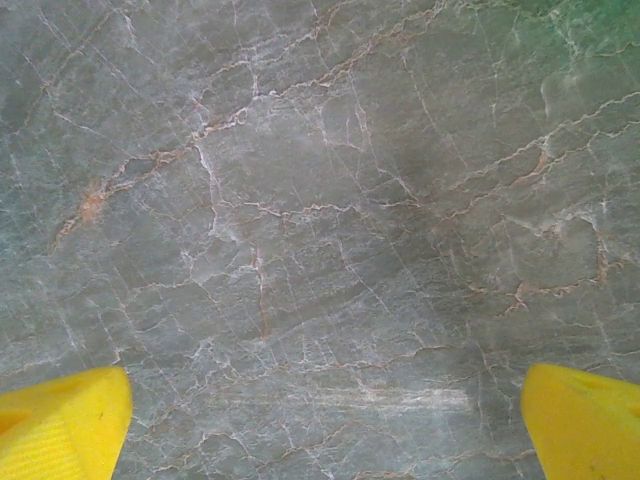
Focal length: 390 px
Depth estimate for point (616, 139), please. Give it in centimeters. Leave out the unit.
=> 14.1
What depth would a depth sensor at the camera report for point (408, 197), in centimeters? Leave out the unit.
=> 15.7
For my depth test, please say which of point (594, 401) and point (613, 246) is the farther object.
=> point (613, 246)
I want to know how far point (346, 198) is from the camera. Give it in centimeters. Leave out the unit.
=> 16.1
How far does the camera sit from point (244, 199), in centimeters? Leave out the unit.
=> 16.9
